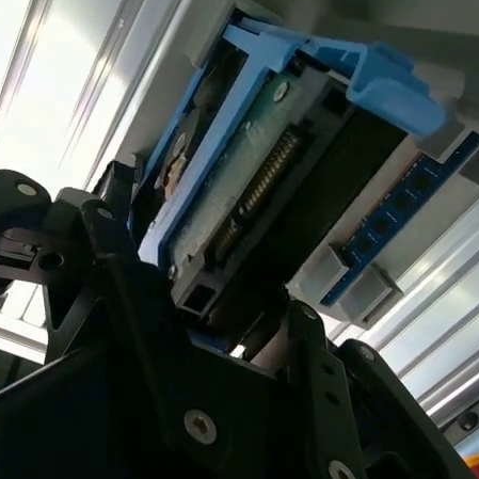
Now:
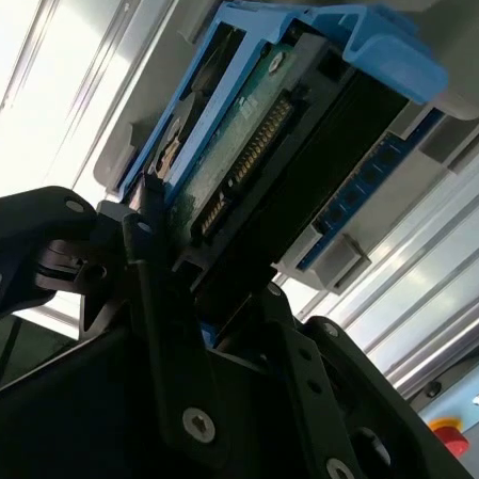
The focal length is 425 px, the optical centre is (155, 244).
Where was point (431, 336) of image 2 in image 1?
[466, 364]
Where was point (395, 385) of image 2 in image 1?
[427, 412]
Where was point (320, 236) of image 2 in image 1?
[347, 269]
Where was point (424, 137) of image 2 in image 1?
[464, 160]
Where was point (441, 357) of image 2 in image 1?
[476, 385]
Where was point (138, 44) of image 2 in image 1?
[137, 64]
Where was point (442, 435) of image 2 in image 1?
out of view
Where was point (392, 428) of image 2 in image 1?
on the gripper
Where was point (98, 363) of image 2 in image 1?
on the gripper
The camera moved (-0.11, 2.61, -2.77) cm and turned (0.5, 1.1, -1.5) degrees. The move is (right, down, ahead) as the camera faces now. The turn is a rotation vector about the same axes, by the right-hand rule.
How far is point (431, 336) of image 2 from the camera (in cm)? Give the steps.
Match in image 1: (466, 364)
Lens distortion: small
With the camera's turn undone = (466, 364) rotated by (-0.5, -1.1, 1.5) degrees = (451, 374)
Shift in y = 374 - 336 = 38 px
Pixels from centre = 374 - 244 = 130 px
Depth = (focal length * move down - pixels from centre * move ahead) / shift = (425 * 2.61 - 130 * (-2.77)) / 38 = (1109.25 - (-360.1)) / 38 = 1469.35 / 38 = 38.7 cm
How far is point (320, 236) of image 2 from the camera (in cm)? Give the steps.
Match in image 1: (347, 269)
Lens distortion: small
With the camera's turn undone = (347, 269) rotated by (-0.5, -1.1, 1.5) degrees = (337, 277)
Shift in y = 277 - 236 = 41 px
Pixels from centre = 277 - 244 = 33 px
Depth = (focal length * move down - pixels from centre * move ahead) / shift = (425 * 2.61 - 33 * (-2.77)) / 41 = (1109.25 - (-91.41)) / 41 = 1200.66 / 41 = 29.3 cm
